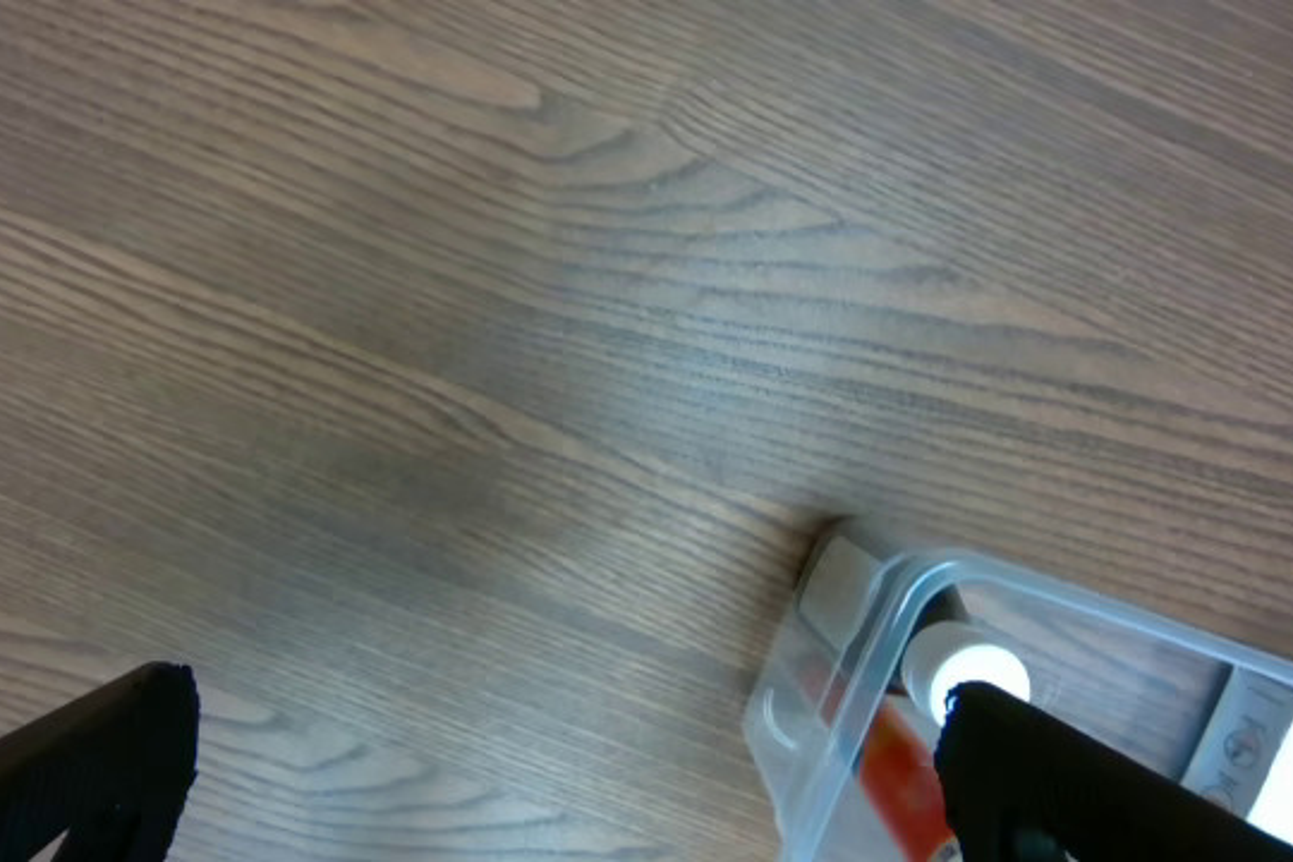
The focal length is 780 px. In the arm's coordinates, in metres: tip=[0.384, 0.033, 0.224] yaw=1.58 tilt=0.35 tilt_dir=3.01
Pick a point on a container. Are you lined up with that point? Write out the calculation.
Container: pixel (1128, 671)
Where the gripper would land: (537, 454)
Gap right in the picture ≈ 0.266 m
Gap up in the picture ≈ -0.099 m
Picture right, in the arm's axes = (cos(yaw), sin(yaw)) = (cos(1.58), sin(1.58)) = (-0.009, 1.000)
Picture up, in the arm's axes = (-sin(yaw), cos(yaw)) = (-1.000, -0.009)
Move = gap right × picture right + gap up × picture up = 0.266 × (-0.009, 1.000) + (-0.099) × (-1.000, -0.009) = (0.097, 0.267) m
Target = tip + move = (0.384, 0.033) + (0.097, 0.267) = (0.481, 0.300) m
Distance to move = √(0.097² + 0.267²) = 0.284 m
Lined up (within 0.02 m)? 0.284 ≥ 0.02, so no
